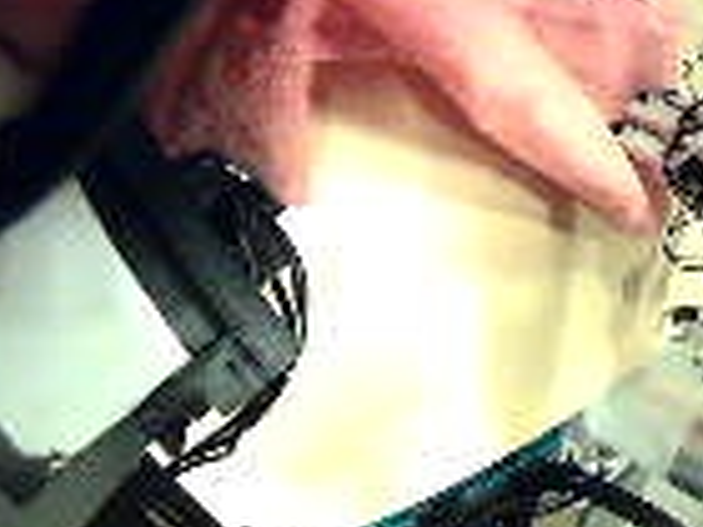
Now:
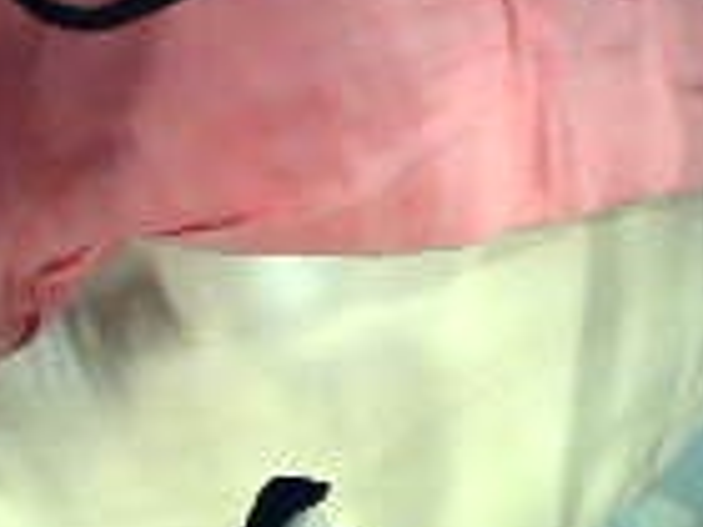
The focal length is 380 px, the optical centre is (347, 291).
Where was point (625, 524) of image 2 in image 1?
[614, 403]
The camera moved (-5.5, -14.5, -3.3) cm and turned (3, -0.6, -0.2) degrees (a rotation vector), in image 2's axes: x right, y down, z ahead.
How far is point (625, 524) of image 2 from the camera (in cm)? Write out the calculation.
In image 1: (614, 403)
Lens distortion: too large to triangulate
Estimated depth ≈ 33.7 cm
